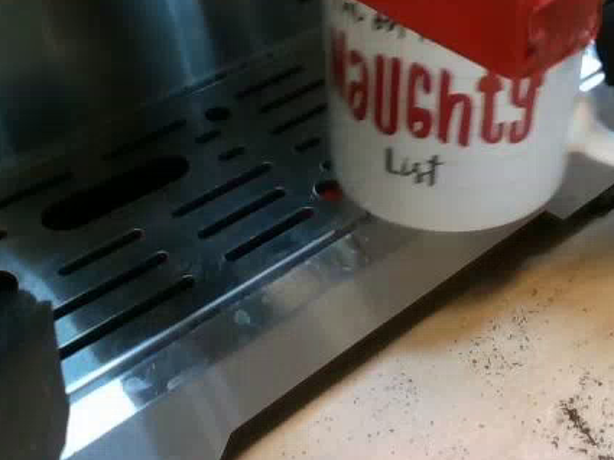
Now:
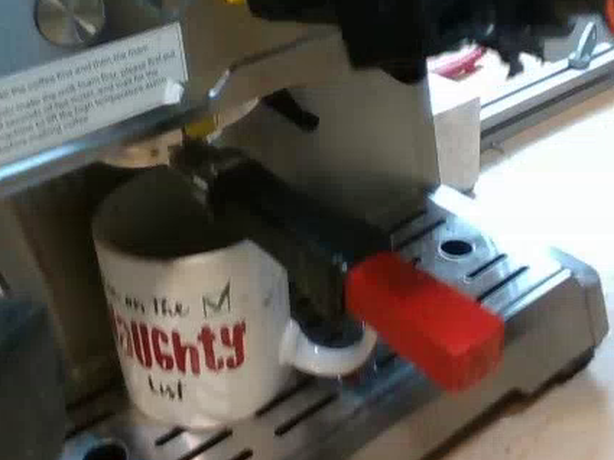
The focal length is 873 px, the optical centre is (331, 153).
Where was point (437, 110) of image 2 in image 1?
out of view
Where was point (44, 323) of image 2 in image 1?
on the gripper
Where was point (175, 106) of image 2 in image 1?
out of view
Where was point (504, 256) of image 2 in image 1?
hidden
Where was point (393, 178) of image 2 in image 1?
out of view
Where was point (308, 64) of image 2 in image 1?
out of view
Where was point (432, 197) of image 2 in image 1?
out of view
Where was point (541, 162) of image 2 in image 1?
out of view
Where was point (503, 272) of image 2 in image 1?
hidden
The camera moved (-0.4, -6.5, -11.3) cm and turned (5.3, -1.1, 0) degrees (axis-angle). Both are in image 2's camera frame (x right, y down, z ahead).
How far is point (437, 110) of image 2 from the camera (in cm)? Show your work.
Same point in image 1: out of view, so can't triangulate
Depth ≈ 59.7 cm
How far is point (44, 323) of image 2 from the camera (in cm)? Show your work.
Same point in image 1: it moves with the camera, so can't triangulate
Depth ≈ 11.7 cm
